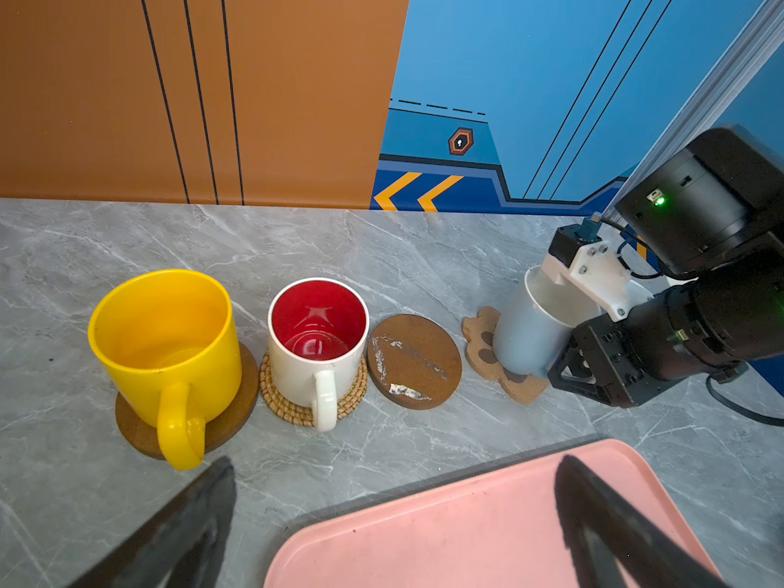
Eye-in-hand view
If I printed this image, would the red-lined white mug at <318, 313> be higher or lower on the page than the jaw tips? Higher
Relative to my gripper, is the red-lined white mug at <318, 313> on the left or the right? left
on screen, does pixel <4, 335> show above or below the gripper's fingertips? Above
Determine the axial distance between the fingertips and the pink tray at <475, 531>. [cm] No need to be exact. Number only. 10
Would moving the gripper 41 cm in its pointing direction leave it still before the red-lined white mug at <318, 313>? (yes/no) No
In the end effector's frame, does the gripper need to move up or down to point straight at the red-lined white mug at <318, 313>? down
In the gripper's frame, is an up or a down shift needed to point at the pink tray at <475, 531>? down
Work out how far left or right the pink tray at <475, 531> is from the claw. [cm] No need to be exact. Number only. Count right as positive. 7
